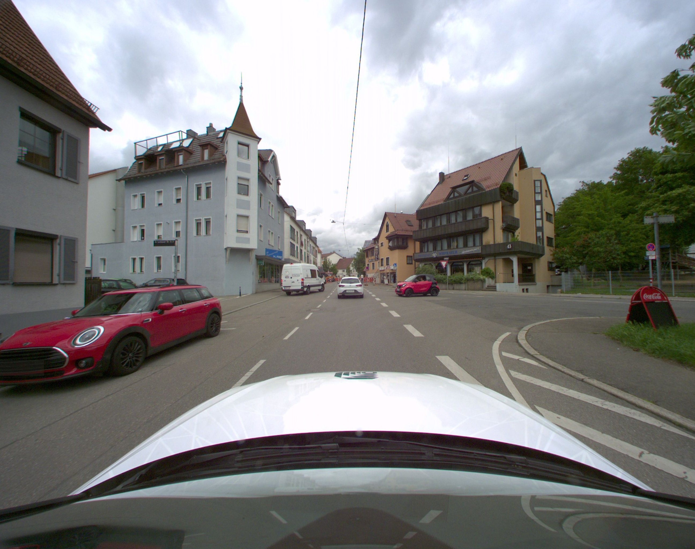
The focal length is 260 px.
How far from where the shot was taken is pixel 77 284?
8150mm

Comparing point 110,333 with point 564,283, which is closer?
point 110,333

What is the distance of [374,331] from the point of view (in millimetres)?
7071

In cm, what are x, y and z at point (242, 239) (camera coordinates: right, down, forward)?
(-889, -270, 2112)

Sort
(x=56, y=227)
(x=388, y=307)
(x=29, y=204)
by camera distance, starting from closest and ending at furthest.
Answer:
(x=29, y=204)
(x=56, y=227)
(x=388, y=307)

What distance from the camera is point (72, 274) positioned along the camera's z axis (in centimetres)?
796

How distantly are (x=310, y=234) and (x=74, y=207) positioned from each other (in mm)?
59209

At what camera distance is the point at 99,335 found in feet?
13.9

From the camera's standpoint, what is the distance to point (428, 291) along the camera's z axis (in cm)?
1768

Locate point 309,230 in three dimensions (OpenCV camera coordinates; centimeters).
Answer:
(-1078, -1048, 6451)

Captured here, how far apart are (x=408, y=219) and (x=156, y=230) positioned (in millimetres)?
33431

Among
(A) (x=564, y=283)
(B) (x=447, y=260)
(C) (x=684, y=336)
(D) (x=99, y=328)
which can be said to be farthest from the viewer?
(B) (x=447, y=260)

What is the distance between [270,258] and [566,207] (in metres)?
38.6

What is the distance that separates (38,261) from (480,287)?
25.8 metres

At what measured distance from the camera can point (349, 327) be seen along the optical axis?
754 centimetres

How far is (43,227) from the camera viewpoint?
727 centimetres

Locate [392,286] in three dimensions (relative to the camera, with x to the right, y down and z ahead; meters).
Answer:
(5.24, 1.77, 34.37)

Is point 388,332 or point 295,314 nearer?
point 388,332

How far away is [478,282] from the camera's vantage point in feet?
76.7

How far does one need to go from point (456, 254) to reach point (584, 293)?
486 inches

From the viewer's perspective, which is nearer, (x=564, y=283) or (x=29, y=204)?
(x=29, y=204)

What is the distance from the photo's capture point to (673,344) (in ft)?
14.6

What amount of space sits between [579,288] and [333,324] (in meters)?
21.4
